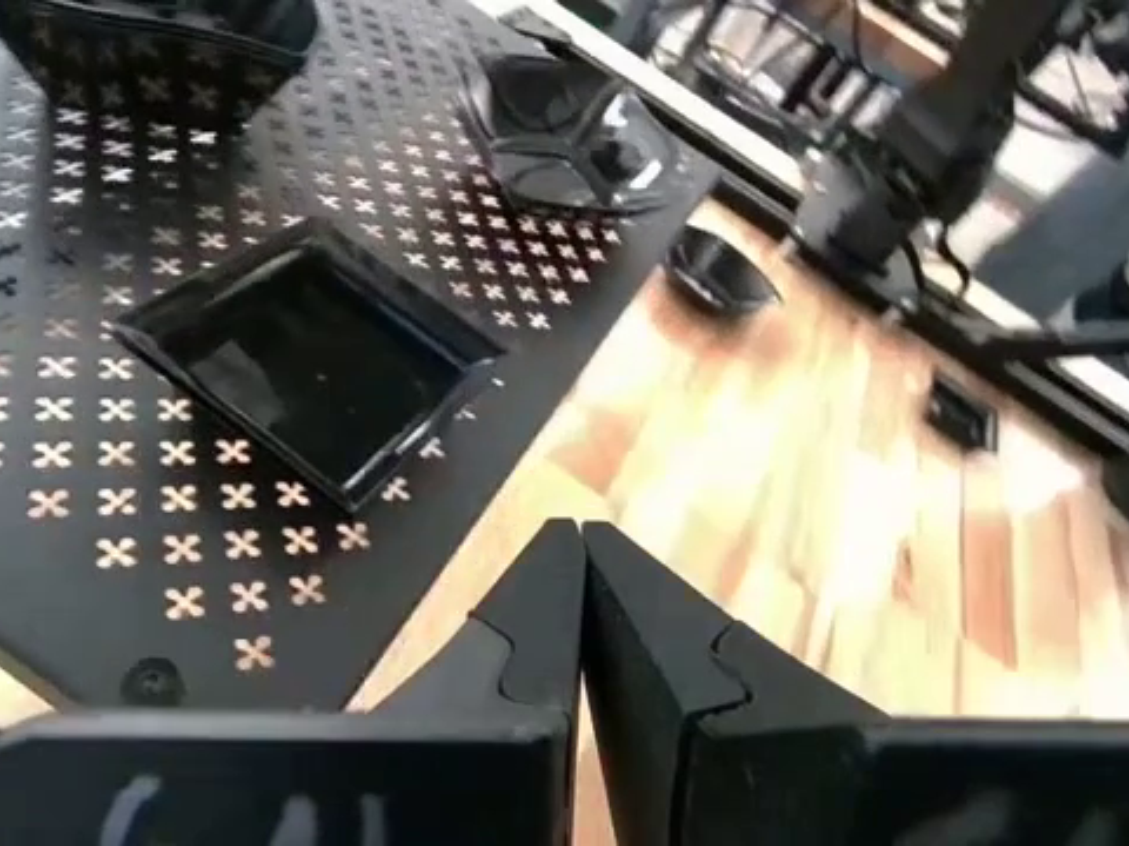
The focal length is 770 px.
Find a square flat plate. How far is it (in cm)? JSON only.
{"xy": [309, 365], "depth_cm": 17.6}
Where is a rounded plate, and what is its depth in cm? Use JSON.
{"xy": [563, 135], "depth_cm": 26.8}
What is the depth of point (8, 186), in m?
0.184
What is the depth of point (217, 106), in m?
0.225
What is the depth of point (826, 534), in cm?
46.6
